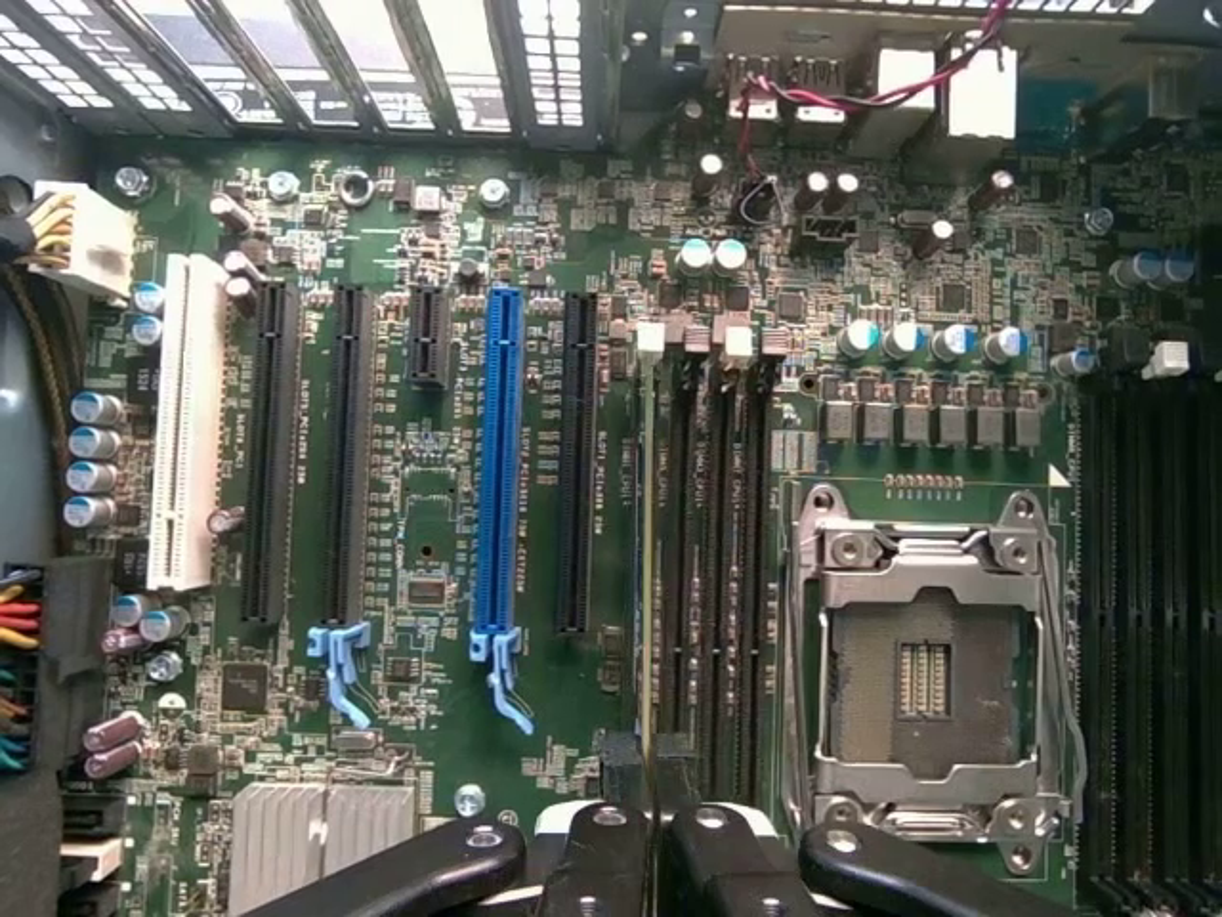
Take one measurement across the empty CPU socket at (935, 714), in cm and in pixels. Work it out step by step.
Actual span: about 8.2 cm
Edge pixels: (927, 527), (941, 836)
Span in the image = sqrt((941 - 927)^2 + (836 - 527)^2) = 309 px
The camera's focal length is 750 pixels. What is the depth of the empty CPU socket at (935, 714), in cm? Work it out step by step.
Distance = focal length * actual span / span in the image = 750 * 8.2 / 309 = 19.9 cm
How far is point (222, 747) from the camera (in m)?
0.20
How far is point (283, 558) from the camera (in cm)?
20.1
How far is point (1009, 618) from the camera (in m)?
0.20
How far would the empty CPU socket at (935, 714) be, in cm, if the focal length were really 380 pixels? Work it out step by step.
Distance = focal length * actual span / span in the image = 380 * 8.2 / 309 = 10.1 cm
